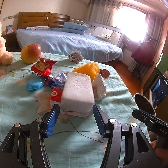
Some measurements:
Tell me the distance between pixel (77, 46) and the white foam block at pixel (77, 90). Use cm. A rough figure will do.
53
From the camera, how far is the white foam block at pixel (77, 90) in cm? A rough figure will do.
13
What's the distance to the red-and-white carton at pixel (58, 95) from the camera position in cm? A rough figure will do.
14
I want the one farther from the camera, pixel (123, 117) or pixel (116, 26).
pixel (116, 26)
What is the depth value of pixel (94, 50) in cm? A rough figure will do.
74
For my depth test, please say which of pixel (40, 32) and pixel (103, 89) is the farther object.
pixel (40, 32)
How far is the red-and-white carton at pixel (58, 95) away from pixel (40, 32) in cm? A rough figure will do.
119
